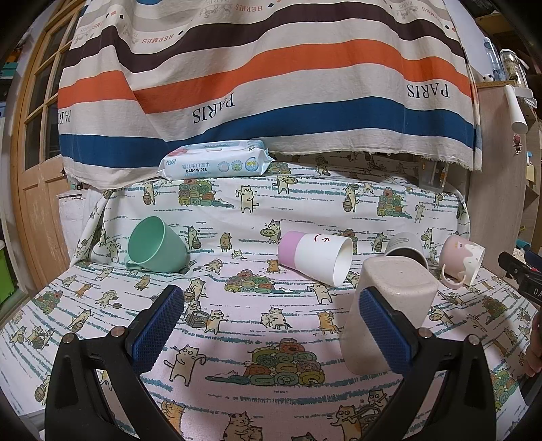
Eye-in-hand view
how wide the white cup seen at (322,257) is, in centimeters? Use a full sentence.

The breadth of the white cup seen at (322,257) is about 6.7 centimeters.

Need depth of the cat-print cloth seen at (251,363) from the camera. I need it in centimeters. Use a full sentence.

From the lens, the cat-print cloth seen at (251,363) is about 17.3 centimeters away.

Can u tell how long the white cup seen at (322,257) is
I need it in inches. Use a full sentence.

Tip to tip, the white cup seen at (322,257) measures about 4.9 inches.

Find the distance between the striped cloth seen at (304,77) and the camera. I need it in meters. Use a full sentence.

The estimated depth of the striped cloth seen at (304,77) from the camera is 0.338 meters.

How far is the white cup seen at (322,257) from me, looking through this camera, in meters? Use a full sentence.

The camera sees the white cup seen at (322,257) at a depth of 0.286 meters.

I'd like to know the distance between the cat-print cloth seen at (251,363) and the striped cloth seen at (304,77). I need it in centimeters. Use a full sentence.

The actual distance between the cat-print cloth seen at (251,363) and the striped cloth seen at (304,77) is close to 47.4 centimeters.

